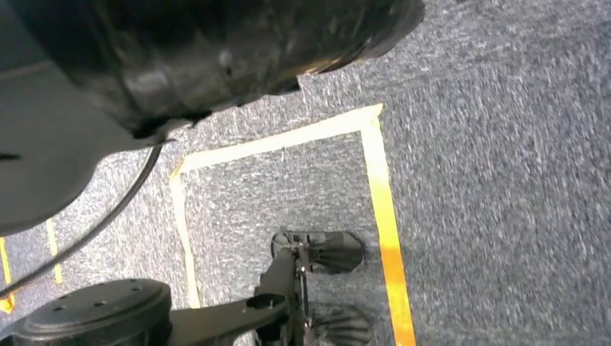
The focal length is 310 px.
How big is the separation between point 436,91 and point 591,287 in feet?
0.897

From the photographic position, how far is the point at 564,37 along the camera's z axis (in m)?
0.335

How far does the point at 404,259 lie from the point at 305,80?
0.939 ft

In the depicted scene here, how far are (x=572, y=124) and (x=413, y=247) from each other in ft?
0.730

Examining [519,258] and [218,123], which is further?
[218,123]

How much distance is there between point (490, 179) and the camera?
1.201ft

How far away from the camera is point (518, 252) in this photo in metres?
0.356

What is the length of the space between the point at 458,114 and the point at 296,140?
220 millimetres

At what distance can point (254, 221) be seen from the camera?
19.61 inches

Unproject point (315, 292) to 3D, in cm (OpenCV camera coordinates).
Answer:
(1.4, 18.0, 46.0)

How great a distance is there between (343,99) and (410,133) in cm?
10.4

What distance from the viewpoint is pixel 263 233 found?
1.615 ft

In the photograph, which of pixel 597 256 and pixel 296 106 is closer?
pixel 597 256

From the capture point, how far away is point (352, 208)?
434 millimetres

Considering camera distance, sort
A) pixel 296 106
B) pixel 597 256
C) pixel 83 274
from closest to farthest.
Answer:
pixel 597 256 → pixel 296 106 → pixel 83 274

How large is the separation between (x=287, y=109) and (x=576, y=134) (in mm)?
353

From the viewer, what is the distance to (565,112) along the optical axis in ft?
1.102

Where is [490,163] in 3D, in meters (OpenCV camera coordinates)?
(0.218, -0.008, 0.365)

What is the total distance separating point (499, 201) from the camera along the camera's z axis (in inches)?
14.29

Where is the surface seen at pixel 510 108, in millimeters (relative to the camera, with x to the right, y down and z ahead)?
(235, -72, 355)

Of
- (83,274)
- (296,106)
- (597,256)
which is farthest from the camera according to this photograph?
(83,274)

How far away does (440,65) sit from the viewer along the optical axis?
38.5cm

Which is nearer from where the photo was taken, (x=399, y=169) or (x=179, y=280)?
(x=399, y=169)
